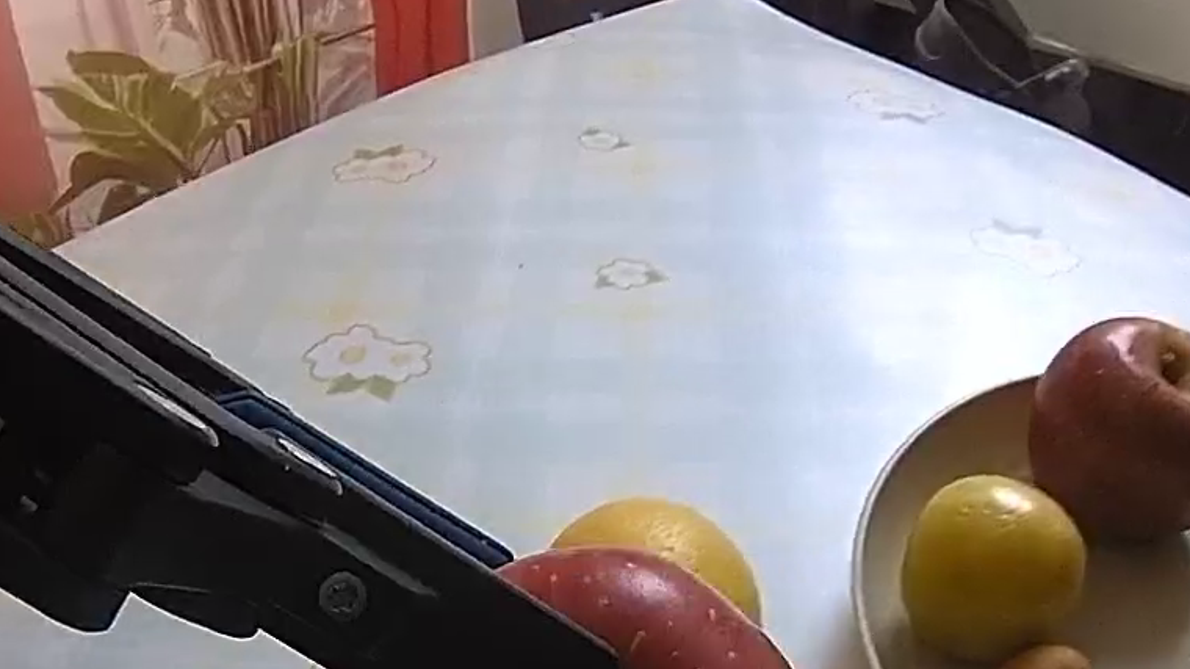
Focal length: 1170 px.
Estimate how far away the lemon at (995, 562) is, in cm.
28.8
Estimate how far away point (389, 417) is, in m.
0.38
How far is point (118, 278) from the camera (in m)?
0.46
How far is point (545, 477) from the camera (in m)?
0.36
